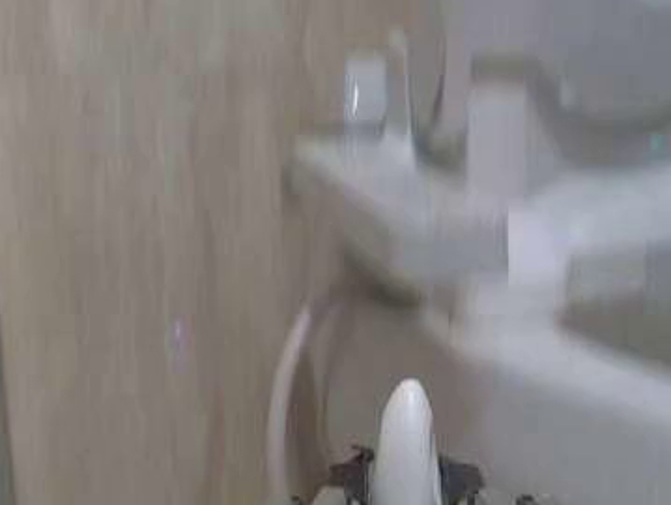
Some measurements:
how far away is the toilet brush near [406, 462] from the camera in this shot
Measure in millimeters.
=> Around 180 mm.
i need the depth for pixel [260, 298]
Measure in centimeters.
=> About 73.5 cm from the camera.
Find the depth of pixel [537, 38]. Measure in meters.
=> Roughly 0.467 m.
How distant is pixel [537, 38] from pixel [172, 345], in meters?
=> Looks like 0.442 m.
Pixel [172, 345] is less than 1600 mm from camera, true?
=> Yes.
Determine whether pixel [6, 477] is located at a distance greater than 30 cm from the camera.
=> Yes.
